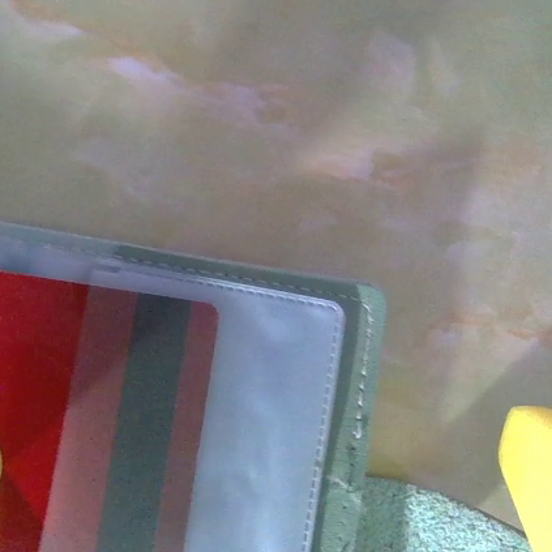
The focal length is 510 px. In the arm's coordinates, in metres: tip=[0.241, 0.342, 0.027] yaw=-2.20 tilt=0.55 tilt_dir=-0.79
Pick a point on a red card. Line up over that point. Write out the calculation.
Red card: pixel (86, 376)
Going straight down, the gripper lands at: (245, 427)
Error right in the picture ≈ -0.030 m
Error up in the picture ≈ 0.011 m
Picture right, in the arm's axes = (cos(yaw), sin(yaw)) = (cos(-2.20), sin(-2.20)) = (-0.589, -0.808)
Picture up, in the arm's axes = (-sin(yaw), cos(yaw)) = (0.808, -0.589)
Move = error right × picture right + error up × picture up = -0.030 × (-0.589, -0.808) + 0.011 × (0.808, -0.589) = (0.027, 0.018) m
New position = tip + move = (0.241, 0.342) + (0.027, 0.018) = (0.268, 0.360) m
Length of the move = √(0.027² + 0.018²) = 0.032 m
Lined up to begin with (within 0.02 m)? 0.032 ≥ 0.02, so no
